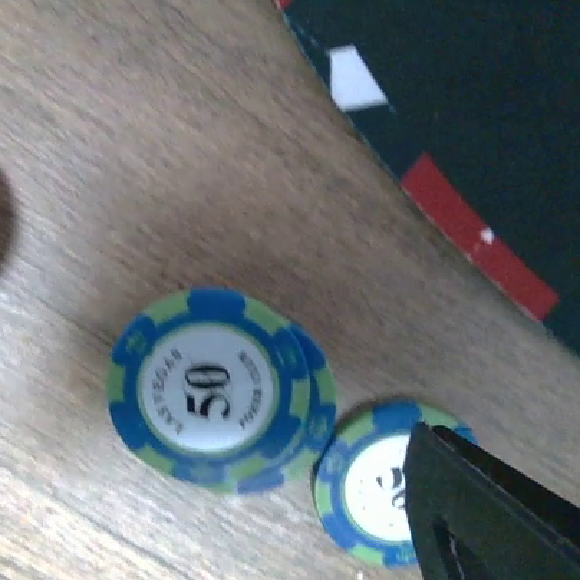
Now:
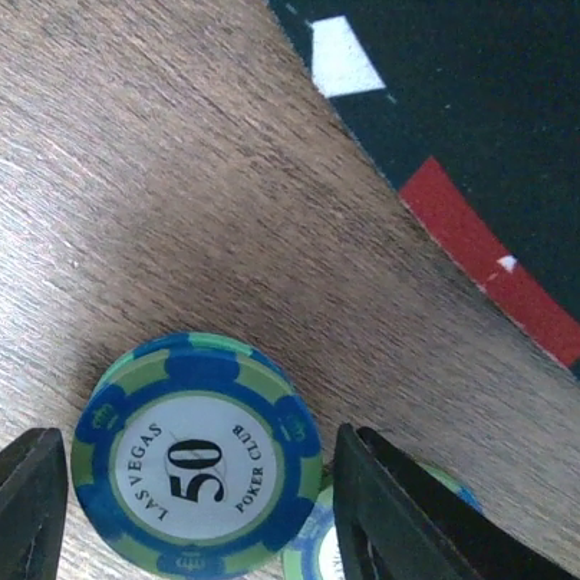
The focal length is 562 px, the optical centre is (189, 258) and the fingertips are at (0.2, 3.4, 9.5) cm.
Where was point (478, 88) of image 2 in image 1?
[462, 99]
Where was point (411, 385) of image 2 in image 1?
[415, 340]
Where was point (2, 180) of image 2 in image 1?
[83, 179]
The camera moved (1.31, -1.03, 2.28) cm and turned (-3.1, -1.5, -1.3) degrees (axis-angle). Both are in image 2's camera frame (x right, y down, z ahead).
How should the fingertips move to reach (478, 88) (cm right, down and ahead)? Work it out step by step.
In image 1: (462, 99)
Lens distortion: small
Corrected for the turn = (462, 99) rotated by (3.1, 1.5, 1.3) degrees = (489, 70)
Parallax in y = 70 - 88 = -18 px
Pixels from centre = 70 - 258 = -188 px
Depth = (focal length * move down - pixels from centre * move ahead) / parallax = (562 * (-1.03) - (-188) * 2.28) / (-18) = (-578.86 - (-428.64)) / (-18) = -150.22 / (-18) = 8.3 cm
Right of the camera = (x - centre x) * depth / focal length = (478 - 189) * 8.3 / 562 = 4.3 cm
Down from the camera = (y - centre y) * depth / focal length = (88 - 258) * 8.3 / 562 = -2.5 cm
Offset = (right, down, depth) - fingertips = (4.3, -2.5, 8.3) - (0.2, 3.4, 9.5) = (4.1, -5.9, -1.2) cm
Between the fingers? no
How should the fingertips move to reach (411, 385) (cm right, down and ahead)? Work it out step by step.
In image 1: (415, 340)
Lens distortion: small
Corrected for the turn = (415, 340) rotated by (3.1, 1.5, 1.3) degrees = (429, 315)
Parallax in y = 315 - 385 = -70 px
Pixels from centre = 315 - 258 = 57 px
Depth = (focal length * move down - pixels from centre * move ahead) / parallax = (562 * (-1.03) - 57 * 2.28) / (-70) = (-578.86 - 129.96) / (-70) = -708.82 / (-70) = 10.1 cm
Right of the camera = (x - centre x) * depth / focal length = (411 - 189) * 10.1 / 562 = 4.0 cm
Down from the camera = (y - centre y) * depth / focal length = (385 - 258) * 10.1 / 562 = 2.3 cm
Offset = (right, down, depth) - fingertips = (4.0, 2.3, 10.1) - (0.2, 3.4, 9.5) = (3.8, -1.1, 0.6) cm
Between the fingers? maybe
